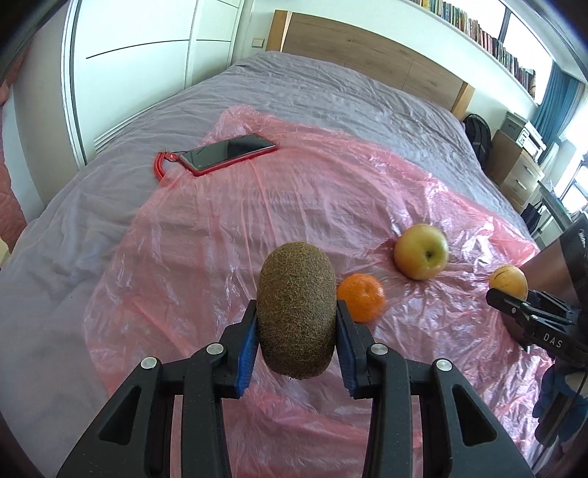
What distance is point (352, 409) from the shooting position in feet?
0.446

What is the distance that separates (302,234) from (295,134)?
0.757 ft

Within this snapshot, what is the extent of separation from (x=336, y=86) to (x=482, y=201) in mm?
856

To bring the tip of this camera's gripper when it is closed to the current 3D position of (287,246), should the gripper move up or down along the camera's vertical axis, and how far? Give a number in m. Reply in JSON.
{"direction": "up", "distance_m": 0.036}

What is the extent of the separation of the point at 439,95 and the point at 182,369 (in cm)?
191.4

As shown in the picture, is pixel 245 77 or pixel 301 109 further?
pixel 245 77

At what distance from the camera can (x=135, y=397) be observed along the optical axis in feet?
0.158

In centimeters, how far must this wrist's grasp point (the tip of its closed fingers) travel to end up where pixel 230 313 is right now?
6.3

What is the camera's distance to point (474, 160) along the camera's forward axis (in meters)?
0.964

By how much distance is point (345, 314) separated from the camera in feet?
0.336

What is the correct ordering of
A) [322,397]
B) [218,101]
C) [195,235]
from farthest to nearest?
[218,101], [195,235], [322,397]

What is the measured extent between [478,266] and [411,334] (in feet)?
0.668

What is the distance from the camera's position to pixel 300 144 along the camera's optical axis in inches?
13.58

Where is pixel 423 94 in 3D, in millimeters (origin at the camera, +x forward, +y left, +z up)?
(1145, -929, 1104)

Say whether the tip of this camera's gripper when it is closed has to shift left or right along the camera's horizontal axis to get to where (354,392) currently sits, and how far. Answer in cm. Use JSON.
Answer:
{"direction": "right", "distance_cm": 2.1}

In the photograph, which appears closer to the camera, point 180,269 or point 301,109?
point 180,269

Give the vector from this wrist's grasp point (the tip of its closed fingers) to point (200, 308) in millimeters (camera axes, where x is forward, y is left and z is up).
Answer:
(30, 72, -12)

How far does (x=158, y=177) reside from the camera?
246 mm

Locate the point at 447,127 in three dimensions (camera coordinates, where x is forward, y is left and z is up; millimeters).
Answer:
(972, -912, 719)

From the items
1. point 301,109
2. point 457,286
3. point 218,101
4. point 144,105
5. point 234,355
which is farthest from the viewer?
point 144,105

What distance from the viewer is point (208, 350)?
0.244 ft

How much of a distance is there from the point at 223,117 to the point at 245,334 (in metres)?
0.425

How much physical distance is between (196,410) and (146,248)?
0.175m

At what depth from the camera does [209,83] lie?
1.840 feet

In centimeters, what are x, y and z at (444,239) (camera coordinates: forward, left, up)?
(23.0, -18.1, 1.0)

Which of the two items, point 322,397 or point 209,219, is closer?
point 322,397

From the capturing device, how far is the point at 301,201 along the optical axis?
0.849 feet
